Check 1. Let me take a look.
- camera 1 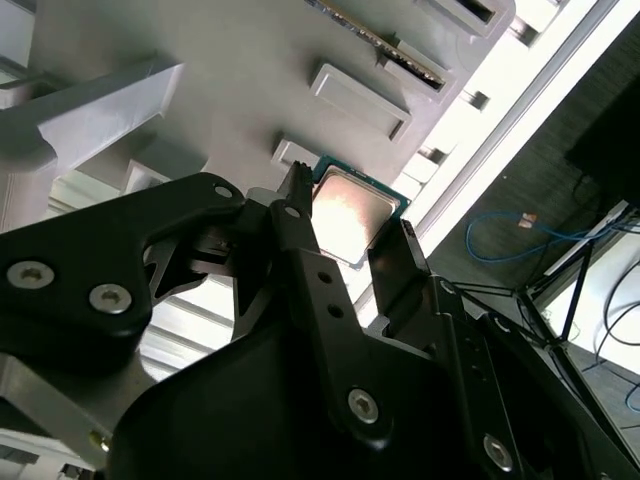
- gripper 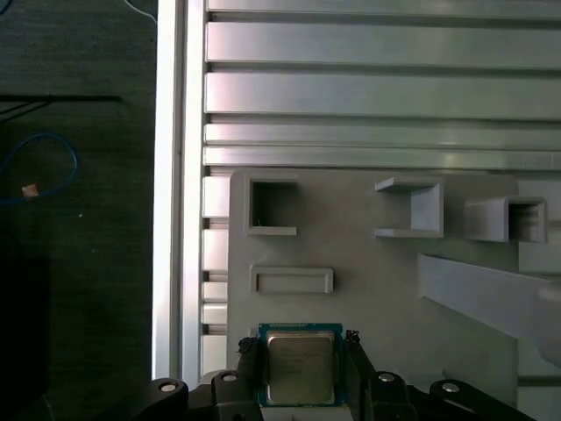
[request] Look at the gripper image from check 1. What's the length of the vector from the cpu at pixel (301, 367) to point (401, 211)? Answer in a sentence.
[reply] The Euclidean distance from the cpu at pixel (301, 367) to point (401, 211) measures 152 mm.
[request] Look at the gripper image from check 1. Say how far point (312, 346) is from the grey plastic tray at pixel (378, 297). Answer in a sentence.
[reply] The Euclidean distance from point (312, 346) to the grey plastic tray at pixel (378, 297) measures 121 mm.
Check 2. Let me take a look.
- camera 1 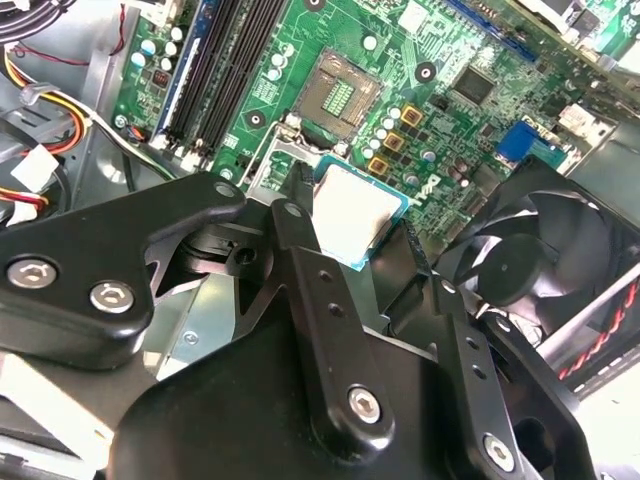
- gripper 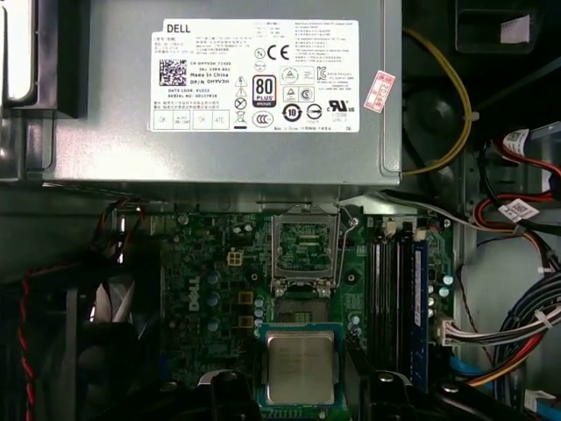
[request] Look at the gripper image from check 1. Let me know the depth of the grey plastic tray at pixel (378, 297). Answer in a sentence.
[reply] From the lens, the grey plastic tray at pixel (378, 297) is about 256 mm away.
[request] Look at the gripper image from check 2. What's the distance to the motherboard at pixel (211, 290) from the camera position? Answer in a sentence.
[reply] Judging by eye, the motherboard at pixel (211, 290) is 268 mm from the camera.
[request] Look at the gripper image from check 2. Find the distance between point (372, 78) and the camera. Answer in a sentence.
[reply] Seen from the camera, point (372, 78) lies at a depth of 129 mm.
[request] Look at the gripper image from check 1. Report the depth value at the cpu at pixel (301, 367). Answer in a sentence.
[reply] Seen from the camera, the cpu at pixel (301, 367) lies at a depth of 150 mm.
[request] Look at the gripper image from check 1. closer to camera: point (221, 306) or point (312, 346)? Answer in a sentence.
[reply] Comparing point (221, 306) with point (312, 346), the nearer to the camera is point (312, 346).
